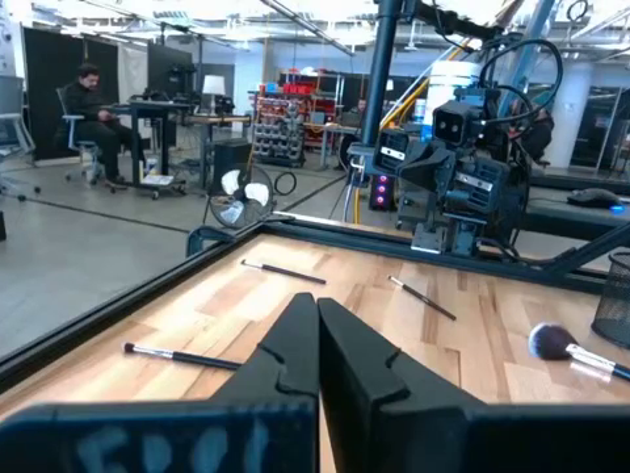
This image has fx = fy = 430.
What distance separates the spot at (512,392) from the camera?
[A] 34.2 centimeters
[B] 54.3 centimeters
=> A
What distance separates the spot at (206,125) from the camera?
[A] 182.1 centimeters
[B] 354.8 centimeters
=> B
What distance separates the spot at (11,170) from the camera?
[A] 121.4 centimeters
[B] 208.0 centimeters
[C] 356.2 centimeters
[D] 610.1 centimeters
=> C
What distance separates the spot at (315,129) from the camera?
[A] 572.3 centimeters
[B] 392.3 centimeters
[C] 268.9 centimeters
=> B
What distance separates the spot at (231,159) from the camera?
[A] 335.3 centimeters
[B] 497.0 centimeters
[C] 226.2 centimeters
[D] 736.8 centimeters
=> A
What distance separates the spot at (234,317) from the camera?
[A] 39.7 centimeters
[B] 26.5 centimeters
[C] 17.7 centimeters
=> A
